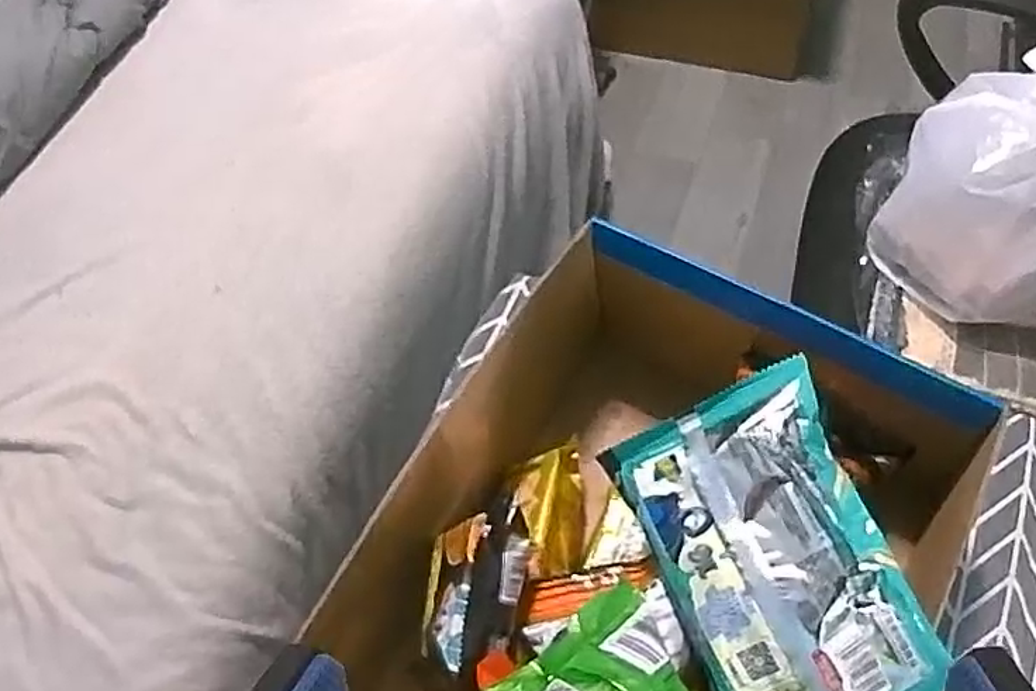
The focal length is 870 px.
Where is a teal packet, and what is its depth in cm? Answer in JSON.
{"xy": [798, 611], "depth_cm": 32.0}
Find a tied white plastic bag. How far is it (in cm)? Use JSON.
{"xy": [1016, 217], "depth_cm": 64.6}
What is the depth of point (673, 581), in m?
0.345
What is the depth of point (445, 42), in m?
0.993
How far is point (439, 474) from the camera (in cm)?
38.1
